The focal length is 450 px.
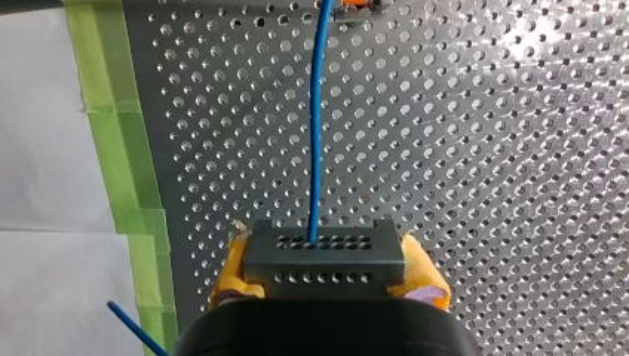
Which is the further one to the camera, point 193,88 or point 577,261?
point 577,261

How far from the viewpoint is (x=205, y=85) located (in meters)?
0.392

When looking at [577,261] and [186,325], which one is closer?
[577,261]

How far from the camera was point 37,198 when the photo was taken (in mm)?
437

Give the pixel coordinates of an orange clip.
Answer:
(356,2)

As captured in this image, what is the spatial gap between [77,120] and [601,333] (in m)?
0.547

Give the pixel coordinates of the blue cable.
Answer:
[318, 134]

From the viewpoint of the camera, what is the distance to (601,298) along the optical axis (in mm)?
438

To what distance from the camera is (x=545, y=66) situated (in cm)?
37.3

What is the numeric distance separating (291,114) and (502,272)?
9.94 inches

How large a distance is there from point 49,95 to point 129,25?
101mm

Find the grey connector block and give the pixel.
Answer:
[324,257]

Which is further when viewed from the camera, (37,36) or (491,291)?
(491,291)

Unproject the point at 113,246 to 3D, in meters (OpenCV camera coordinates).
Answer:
(-0.203, 0.056, 0.448)

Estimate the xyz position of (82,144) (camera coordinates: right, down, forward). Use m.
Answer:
(-0.217, -0.043, 0.416)

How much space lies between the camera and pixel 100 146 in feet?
1.361

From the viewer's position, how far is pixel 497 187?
0.408 metres

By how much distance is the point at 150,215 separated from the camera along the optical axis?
0.434 metres

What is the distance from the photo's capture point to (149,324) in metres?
0.474

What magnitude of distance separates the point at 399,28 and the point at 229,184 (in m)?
0.204
